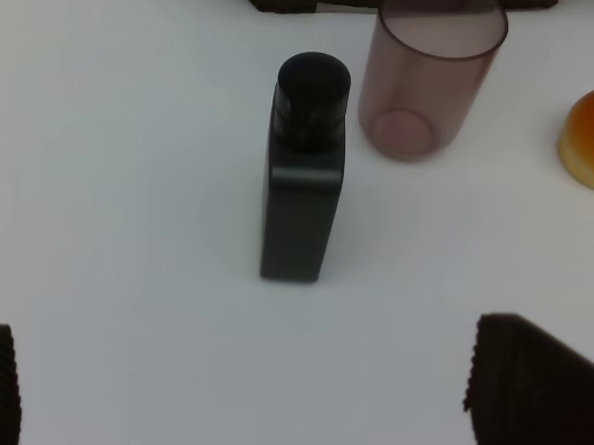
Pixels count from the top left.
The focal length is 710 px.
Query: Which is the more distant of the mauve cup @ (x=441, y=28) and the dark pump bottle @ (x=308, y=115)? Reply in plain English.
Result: Comparing the dark pump bottle @ (x=308, y=115) and the mauve cup @ (x=441, y=28), the more distant object is the mauve cup.
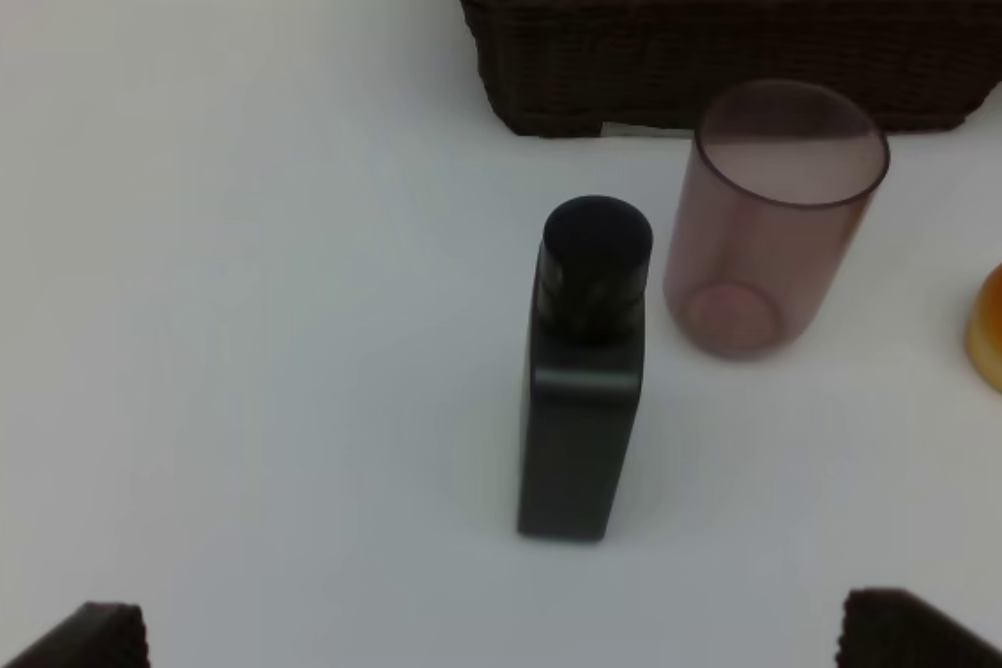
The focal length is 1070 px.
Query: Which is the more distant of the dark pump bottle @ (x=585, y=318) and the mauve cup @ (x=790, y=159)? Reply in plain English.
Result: Comparing the mauve cup @ (x=790, y=159) and the dark pump bottle @ (x=585, y=318), the more distant object is the mauve cup.
